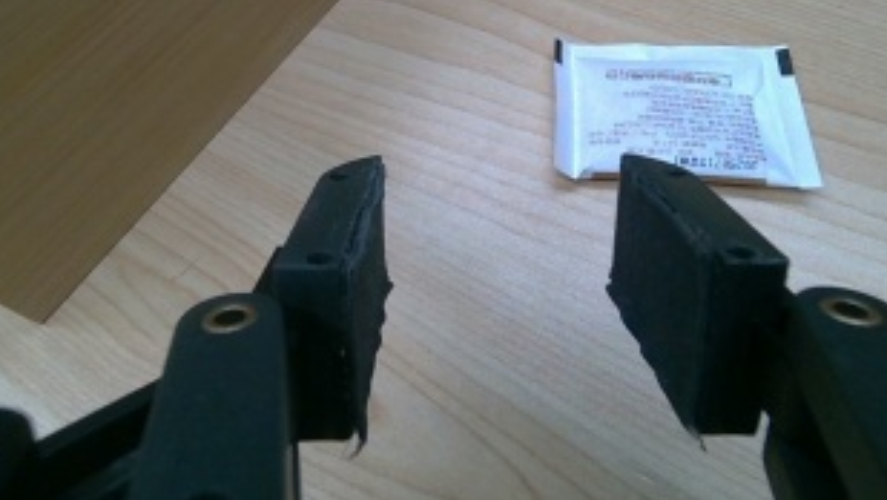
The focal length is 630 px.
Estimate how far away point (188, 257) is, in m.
0.166
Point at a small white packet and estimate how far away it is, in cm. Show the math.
Position in the image: (693, 107)
Endpoints: (556, 111), (806, 118)
Size in the image = √((806 - 556)² + (118 - 111)²) = 250 px
Actual size ≈ 6.8 cm
Depth = focal length × actual size / size in the image = 630 × 6.8 / 250 = 17.1 cm
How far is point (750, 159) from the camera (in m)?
0.161
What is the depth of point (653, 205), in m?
0.085
